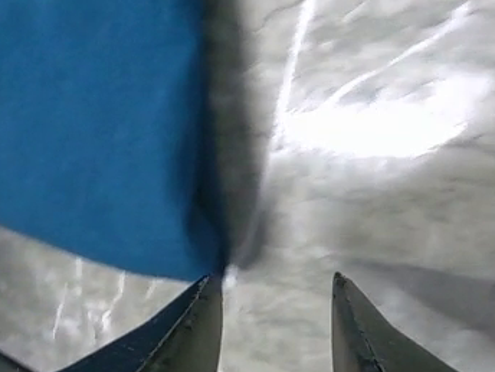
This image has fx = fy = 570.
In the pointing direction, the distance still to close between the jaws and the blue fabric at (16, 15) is 98 mm.
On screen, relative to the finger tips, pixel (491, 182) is higher.
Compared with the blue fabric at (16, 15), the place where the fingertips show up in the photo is lower.
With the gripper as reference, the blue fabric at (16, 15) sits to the left.
